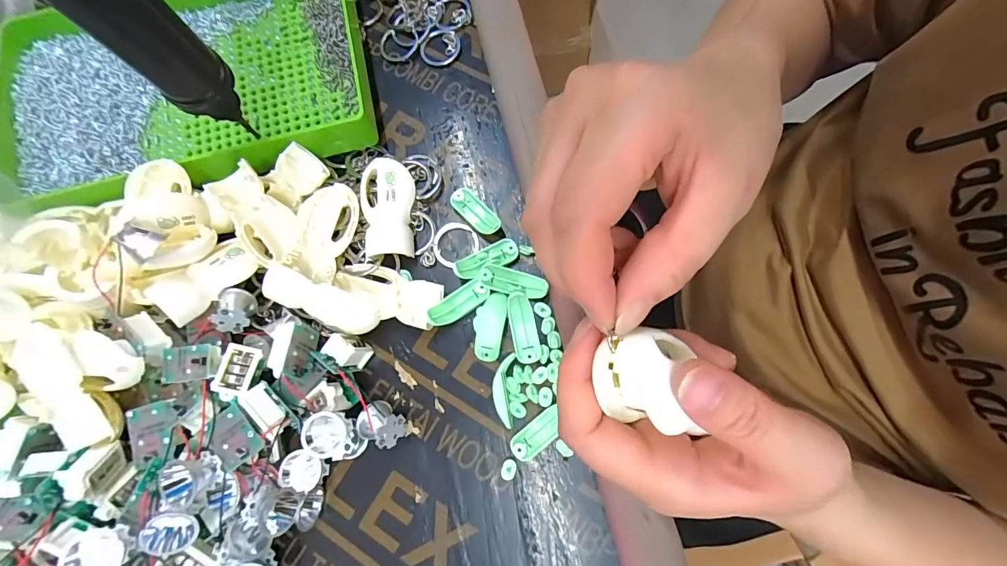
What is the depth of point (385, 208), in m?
0.263
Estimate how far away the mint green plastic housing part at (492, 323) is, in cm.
25.8
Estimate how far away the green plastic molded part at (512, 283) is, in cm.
26.2
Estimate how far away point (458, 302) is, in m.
0.258
